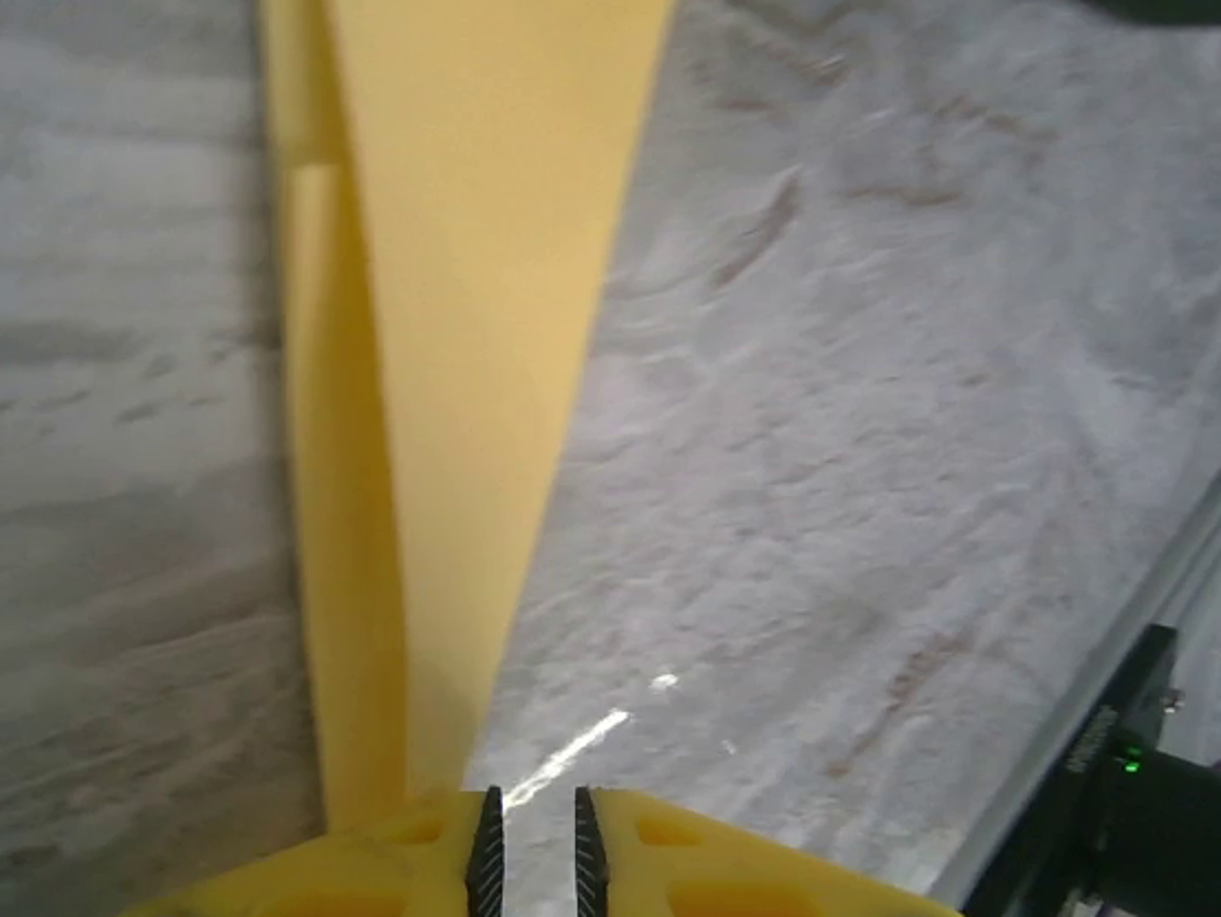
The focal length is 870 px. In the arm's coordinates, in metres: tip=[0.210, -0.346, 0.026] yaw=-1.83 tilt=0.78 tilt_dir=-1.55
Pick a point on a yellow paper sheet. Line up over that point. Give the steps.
Yellow paper sheet: pixel (488, 100)
Spot straight below the gripper: (457, 784)
Offset right in the image: about 0.005 m
Offset up in the image: about 0.076 m
Image right, in the arm's axes = (cos(yaw), sin(yaw)) = (cos(-1.83), sin(-1.83)) = (-0.256, -0.967)
Image up, in the arm's axes = (-sin(yaw), cos(yaw)) = (0.967, -0.256)
Move = offset right * image right + offset up * image up = 0.005 * (-0.256, -0.967) + 0.076 * (0.967, -0.256) = (0.072, -0.024) m
Target = tip + move = (0.210, -0.346) + (0.072, -0.024) = (0.282, -0.370) m
Distance to move = sqrt(0.072^2 + (-0.024)^2) = 0.076 m
Lined up before moving (within 0.02 m)? 0.076 >= 0.02, so no
